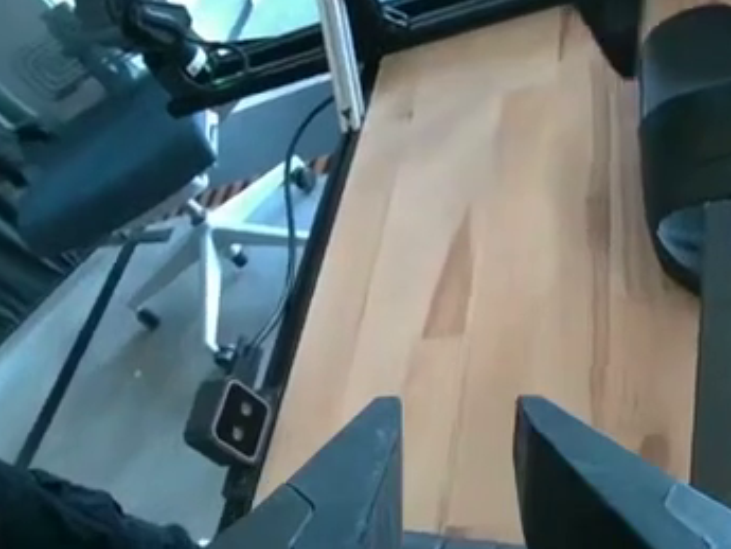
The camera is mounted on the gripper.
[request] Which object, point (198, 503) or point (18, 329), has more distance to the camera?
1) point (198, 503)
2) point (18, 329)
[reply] 2
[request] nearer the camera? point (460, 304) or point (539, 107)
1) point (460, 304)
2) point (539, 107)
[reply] 1
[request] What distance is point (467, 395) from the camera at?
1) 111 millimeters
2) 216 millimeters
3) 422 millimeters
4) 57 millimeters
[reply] 3
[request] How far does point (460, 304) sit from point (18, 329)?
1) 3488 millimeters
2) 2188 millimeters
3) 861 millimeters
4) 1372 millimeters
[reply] 2
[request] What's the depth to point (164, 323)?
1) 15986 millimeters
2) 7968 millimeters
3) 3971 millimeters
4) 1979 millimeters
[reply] 4
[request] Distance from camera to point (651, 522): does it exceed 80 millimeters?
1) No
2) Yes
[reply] 1
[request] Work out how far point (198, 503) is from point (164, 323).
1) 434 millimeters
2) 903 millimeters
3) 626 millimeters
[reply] 3
